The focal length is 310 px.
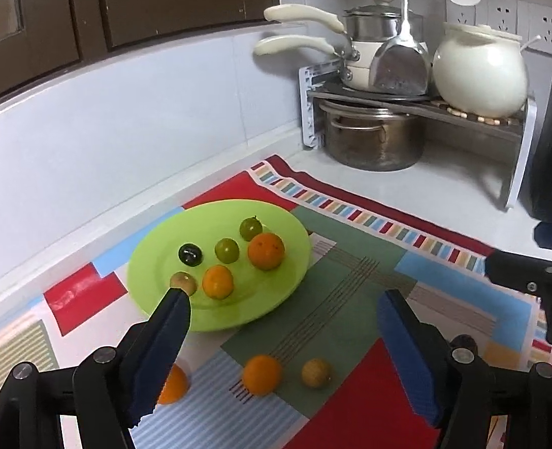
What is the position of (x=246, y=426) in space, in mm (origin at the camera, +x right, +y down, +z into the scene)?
(-24, 160, 209)

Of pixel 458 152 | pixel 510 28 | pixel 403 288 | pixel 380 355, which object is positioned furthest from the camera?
pixel 458 152

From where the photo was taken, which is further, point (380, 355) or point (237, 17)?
point (237, 17)

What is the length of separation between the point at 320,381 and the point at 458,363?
6.89 inches

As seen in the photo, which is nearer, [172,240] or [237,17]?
[172,240]

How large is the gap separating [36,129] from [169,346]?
0.336 metres

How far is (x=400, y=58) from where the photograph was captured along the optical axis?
39.1 cm

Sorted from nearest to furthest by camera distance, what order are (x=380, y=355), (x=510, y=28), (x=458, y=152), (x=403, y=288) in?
(x=380, y=355)
(x=403, y=288)
(x=510, y=28)
(x=458, y=152)

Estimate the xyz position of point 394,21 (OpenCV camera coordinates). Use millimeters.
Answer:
(183, -315, 387)

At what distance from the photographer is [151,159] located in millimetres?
402

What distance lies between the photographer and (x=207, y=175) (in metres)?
0.466

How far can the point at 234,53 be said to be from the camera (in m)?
0.429

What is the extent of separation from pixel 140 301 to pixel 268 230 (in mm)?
177

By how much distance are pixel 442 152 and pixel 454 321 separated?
16.07 inches

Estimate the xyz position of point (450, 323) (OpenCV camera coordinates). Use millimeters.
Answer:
(167, 98, 258)

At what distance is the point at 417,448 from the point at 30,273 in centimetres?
45.6

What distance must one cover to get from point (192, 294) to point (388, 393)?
219 millimetres

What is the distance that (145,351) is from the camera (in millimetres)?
76

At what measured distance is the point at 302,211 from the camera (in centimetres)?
43.6

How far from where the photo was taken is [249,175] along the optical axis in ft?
1.645

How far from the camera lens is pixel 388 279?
1.042 feet

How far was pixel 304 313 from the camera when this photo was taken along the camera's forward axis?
29.7cm

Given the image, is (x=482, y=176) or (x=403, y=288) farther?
(x=482, y=176)
